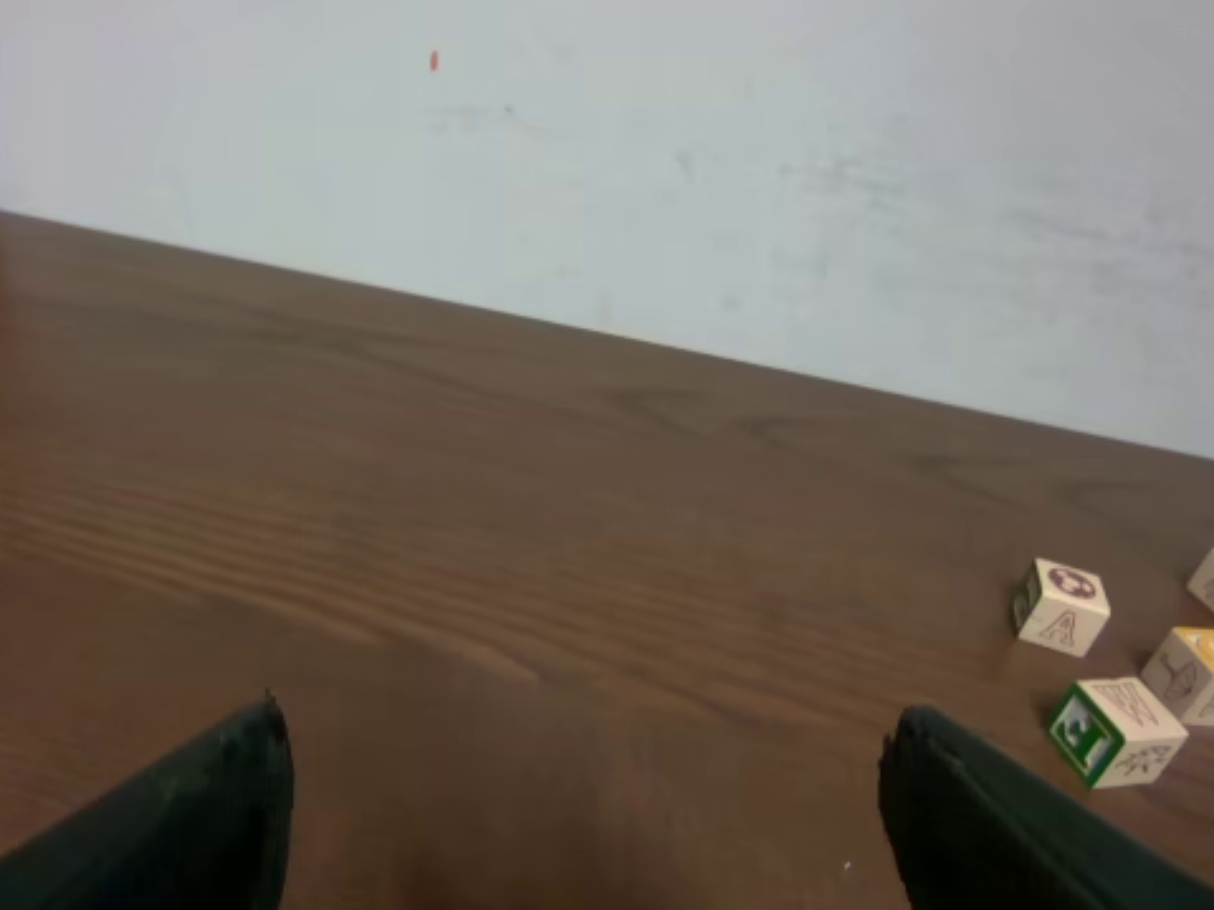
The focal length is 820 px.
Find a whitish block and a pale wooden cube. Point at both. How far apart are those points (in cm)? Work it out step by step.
Whitish block: at (1058, 602), depth ~ 37.2 cm
Pale wooden cube: at (1205, 673), depth ~ 34.6 cm
Difference across the image ~ 5.5 cm
Depth difference = 37.2 - 34.6 = 2.6 cm
Straight-line distance = sqrt(difference across the image**2 + depth difference**2) = sqrt(5.5**2 + 2.6**2) = 6.1 cm
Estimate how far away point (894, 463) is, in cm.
51.7
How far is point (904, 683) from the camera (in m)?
0.35
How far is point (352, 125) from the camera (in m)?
0.57
